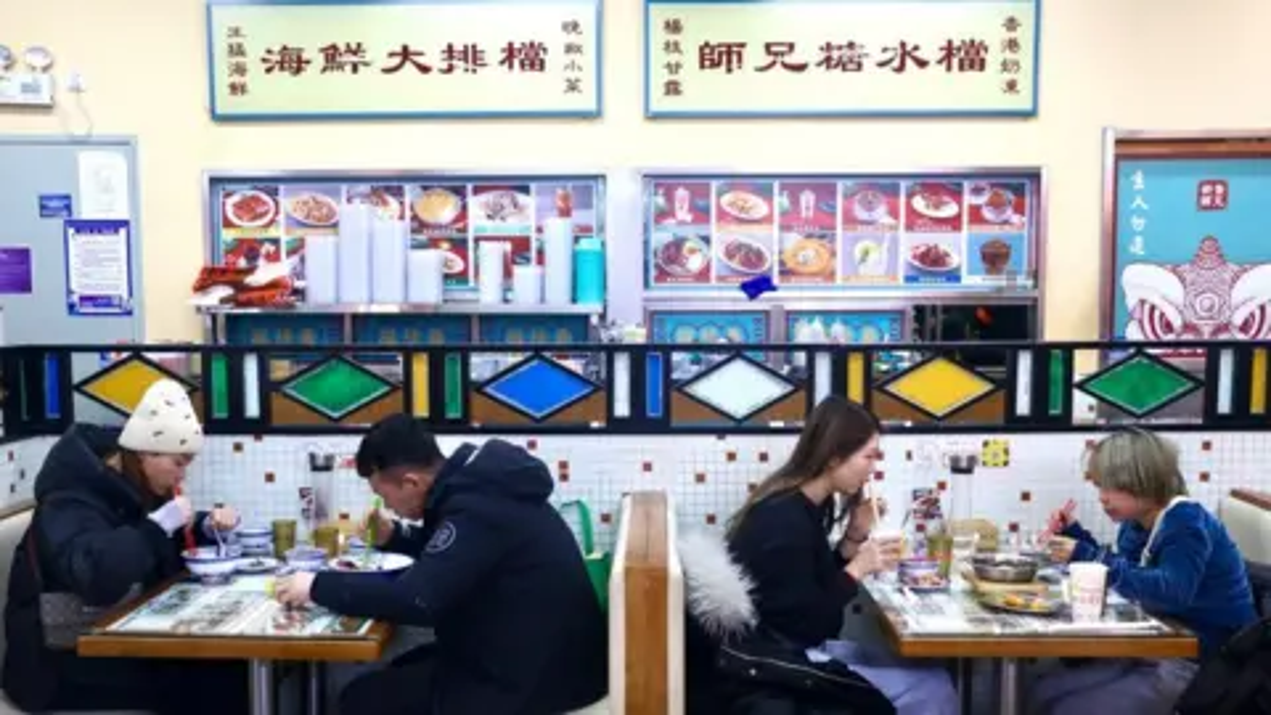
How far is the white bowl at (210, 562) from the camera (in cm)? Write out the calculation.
Edges: (184, 562), (237, 562)
Actual size ≈ 13.9 cm
Apparent size = 237 − 184 = 53 px
Focal length ≈ 1110 px
Depth = focal length × actual size / apparent size = 1110 × 13.9 / 53 = 291.1 cm
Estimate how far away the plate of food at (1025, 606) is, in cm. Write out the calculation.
Edges: (975, 599), (1065, 608)
Actual size ≈ 22.1 cm
Apparent size = √((1065 − 975)² + (608 − 599)²) = 90 px
Depth = focal length × actual size / apparent size = 1110 × 22.1 / 90 = 272.6 cm
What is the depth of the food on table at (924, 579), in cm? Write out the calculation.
Edges: (900, 582), (945, 580)
Actual size ≈ 11.9 cm
Apparent size = √((945 − 900)² + (582 − 580)²) = 45 px
Depth = focal length × actual size / apparent size = 1110 × 11.9 / 45 = 293.5 cm
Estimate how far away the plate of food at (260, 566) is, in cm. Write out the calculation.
Edges: (235, 565), (280, 565)
Actual size ≈ 12.3 cm
Apparent size = 280 − 235 = 45 px
Depth = focal length × actual size / apparent size = 1110 × 12.3 / 45 = 303.4 cm
